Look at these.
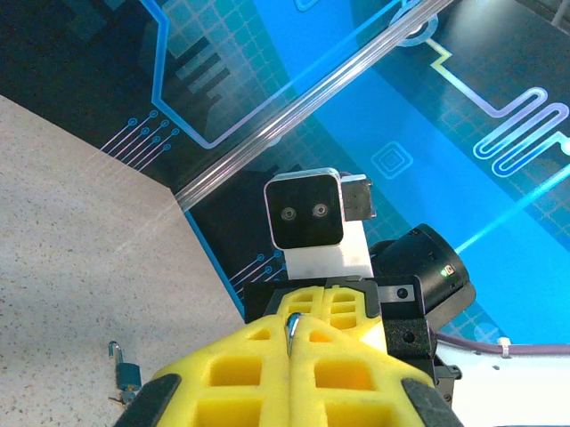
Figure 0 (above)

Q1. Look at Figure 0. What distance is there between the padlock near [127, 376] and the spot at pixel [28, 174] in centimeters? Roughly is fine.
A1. Approx. 29 centimeters

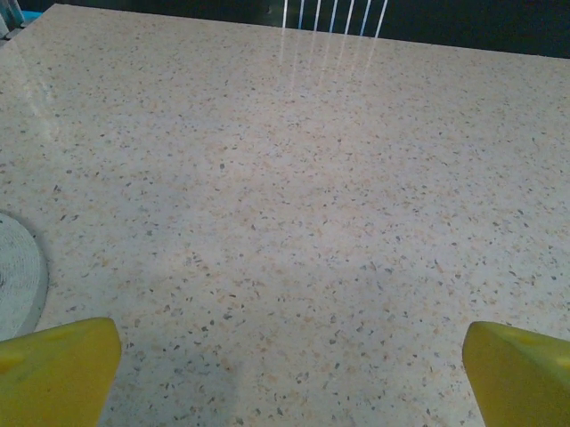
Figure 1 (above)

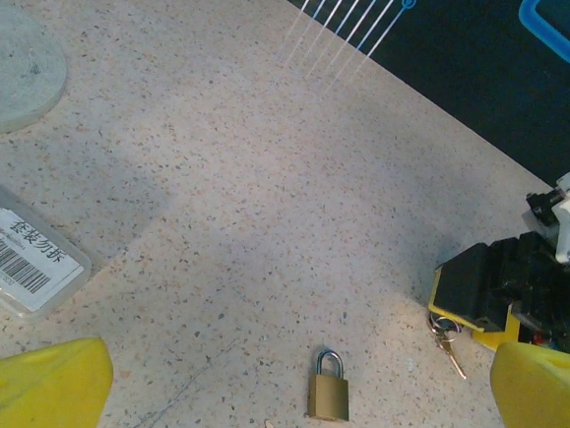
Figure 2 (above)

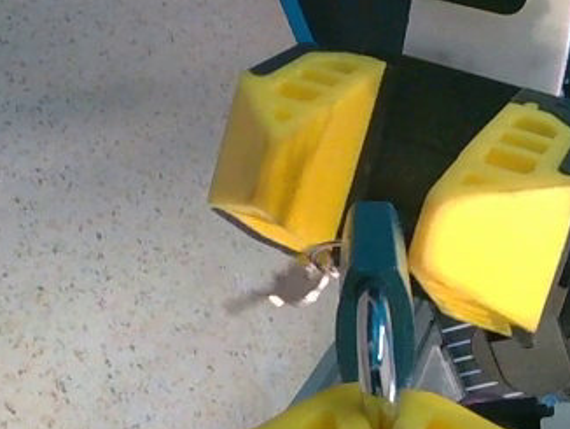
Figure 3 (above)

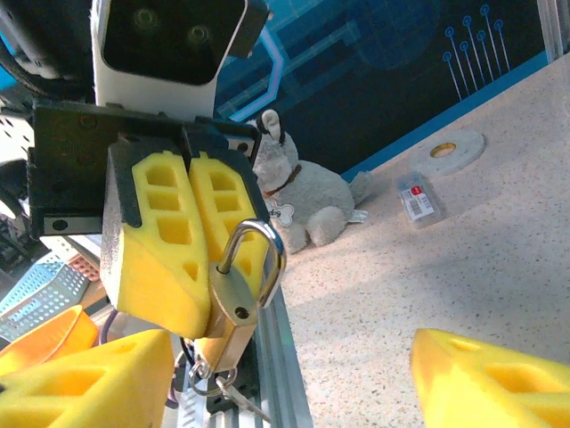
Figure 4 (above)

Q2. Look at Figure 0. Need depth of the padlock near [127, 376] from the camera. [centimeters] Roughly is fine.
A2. Approx. 35 centimeters

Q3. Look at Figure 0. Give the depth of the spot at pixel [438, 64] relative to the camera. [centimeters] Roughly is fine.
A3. Approx. 83 centimeters

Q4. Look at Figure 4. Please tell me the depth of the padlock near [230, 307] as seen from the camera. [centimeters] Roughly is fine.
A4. Approx. 10 centimeters

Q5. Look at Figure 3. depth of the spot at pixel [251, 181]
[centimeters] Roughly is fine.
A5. Approx. 14 centimeters

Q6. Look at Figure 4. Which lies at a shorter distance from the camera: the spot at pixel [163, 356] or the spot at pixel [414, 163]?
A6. The spot at pixel [163, 356]

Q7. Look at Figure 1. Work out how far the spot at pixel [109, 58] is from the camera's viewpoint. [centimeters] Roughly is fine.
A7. Approx. 32 centimeters

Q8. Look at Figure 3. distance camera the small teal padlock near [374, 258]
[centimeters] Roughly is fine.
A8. Approx. 9 centimeters

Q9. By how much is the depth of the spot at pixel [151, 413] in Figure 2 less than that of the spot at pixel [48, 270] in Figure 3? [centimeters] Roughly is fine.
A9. 13 centimeters

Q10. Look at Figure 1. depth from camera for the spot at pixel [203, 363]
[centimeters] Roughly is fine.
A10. Approx. 16 centimeters

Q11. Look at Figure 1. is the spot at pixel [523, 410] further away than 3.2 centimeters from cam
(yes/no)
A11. Yes

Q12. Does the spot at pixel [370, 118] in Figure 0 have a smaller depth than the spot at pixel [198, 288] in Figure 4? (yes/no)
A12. No

